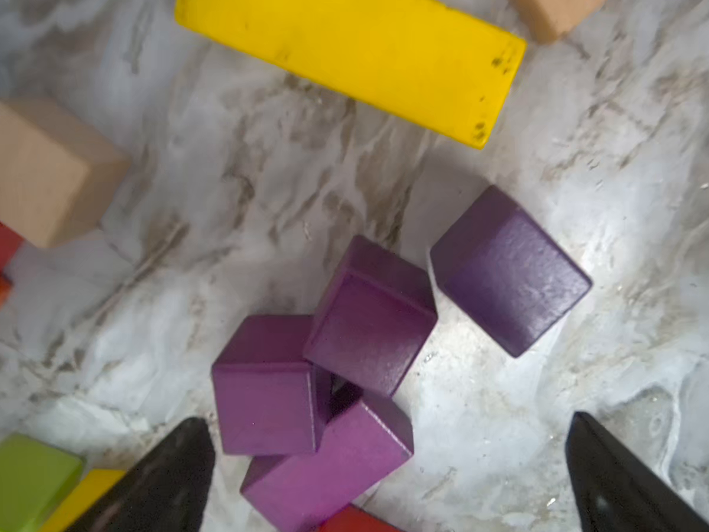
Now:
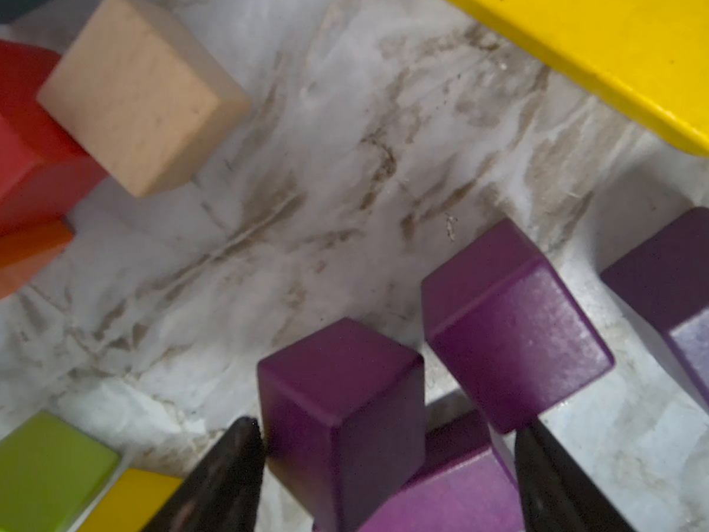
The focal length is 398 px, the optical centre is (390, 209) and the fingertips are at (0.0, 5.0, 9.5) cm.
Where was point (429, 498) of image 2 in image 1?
[327, 447]
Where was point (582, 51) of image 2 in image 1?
[355, 87]
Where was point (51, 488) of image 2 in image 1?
[26, 491]
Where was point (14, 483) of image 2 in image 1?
out of view
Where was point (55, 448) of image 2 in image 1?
[26, 460]
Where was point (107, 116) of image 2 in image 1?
[8, 191]
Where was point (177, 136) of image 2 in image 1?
[63, 198]
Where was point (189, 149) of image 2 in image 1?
[77, 206]
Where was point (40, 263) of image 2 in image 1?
out of view
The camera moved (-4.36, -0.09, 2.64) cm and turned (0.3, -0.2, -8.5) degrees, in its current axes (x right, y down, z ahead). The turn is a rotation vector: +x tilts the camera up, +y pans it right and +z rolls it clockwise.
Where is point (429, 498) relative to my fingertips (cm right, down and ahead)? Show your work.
Same point in image 1: (327, 447)
Lens distortion: small
Without the rotation = (327, 447) rotated by (-0.3, 0.2, 8.5) degrees = (294, 438)
Disparity in x = 294 - 429 = -135 px
Pixels from centre = 294 - 390 = -96 px
Depth = (focal length * move right - pixels from centre * move ahead) / disparity = (398 * (-4.36) - (-96) * 2.64) / (-135) = (-1735.28 - (-253.44)) / (-135) = -1481.84 / (-135) = 11.0 cm
Right of the camera ~ 1.1 cm
Down from the camera ~ 7.4 cm
From the fingertips = (right, down, depth) - fingertips = (1.1, 7.4, 11.0) - (0.0, 5.0, 9.5) = (1.1, 2.4, 1.5) cm
Between the fingers? no
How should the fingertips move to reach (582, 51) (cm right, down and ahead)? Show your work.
Same point in image 1: (355, 87)
Lens distortion: small
Without the rotation = (355, 87) rotated by (-0.3, 0.2, 8.5) degrees = (375, 86)
Disparity in x = 375 - 582 = -207 px
Pixels from centre = 375 - 390 = -15 px
Depth = (focal length * move right - pixels from centre * move ahead) / disparity = (398 * (-4.36) - (-15) * 2.64) / (-207) = (-1735.28 - (-39.6)) / (-207) = -1695.68 / (-207) = 8.2 cm
Right of the camera ~ 4.0 cm
Down from the camera ~ -3.1 cm
From the fingertips = (right, down, depth) - fingertips = (4.0, -3.1, 8.2) - (0.0, 5.0, 9.5) = (4.0, -8.1, -1.3) cm
Between the fingers? no
